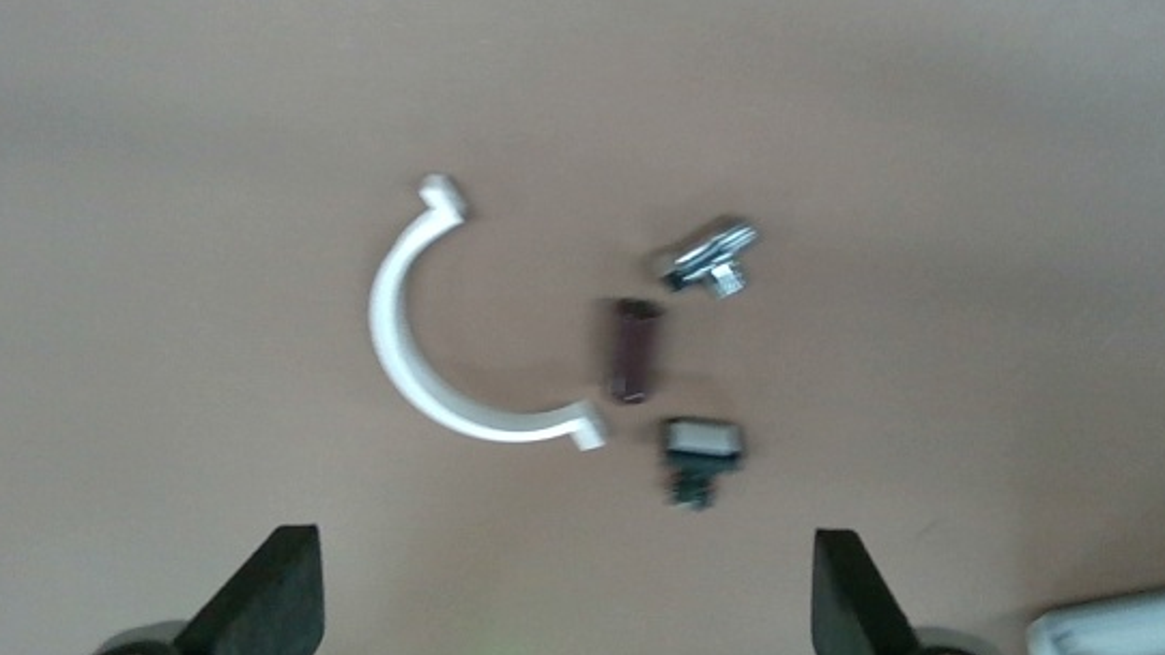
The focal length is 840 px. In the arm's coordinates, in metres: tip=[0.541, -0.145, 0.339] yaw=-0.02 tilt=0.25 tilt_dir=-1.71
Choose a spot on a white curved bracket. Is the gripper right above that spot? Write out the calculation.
White curved bracket: at (392, 340)
Spot straight below the gripper: (618, 172)
Error right in the image ≈ -0.144 m
Error up in the image ≈ -0.104 m
Image right, in the arm's axes = (cos(yaw), sin(yaw)) = (cos(-0.02), sin(-0.02)) = (1.000, -0.020)
Image up, in the arm's axes = (-sin(yaw), cos(yaw)) = (0.020, 1.000)
Move = error right × image right + error up × image up = -0.144 × (1.000, -0.020) + (-0.104) × (0.020, 1.000) = (-0.146, -0.101) m
New position = tip + move = (0.541, -0.145) + (-0.146, -0.101) = (0.395, -0.246) m
Length of the move = √((-0.146)² + (-0.101)²) = 0.178 m
Lined up (within 0.02 m)? 0.178 ≥ 0.02, so no
